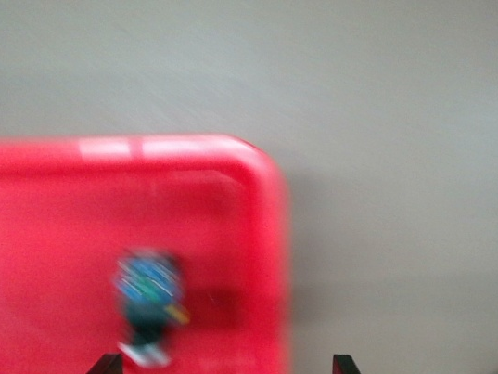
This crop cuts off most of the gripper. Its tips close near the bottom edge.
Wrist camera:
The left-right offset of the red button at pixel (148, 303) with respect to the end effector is 6.0 cm left.
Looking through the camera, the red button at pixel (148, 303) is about 24.4 cm away.
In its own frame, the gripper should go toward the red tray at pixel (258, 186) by 1.5 cm right and 8.2 cm up.
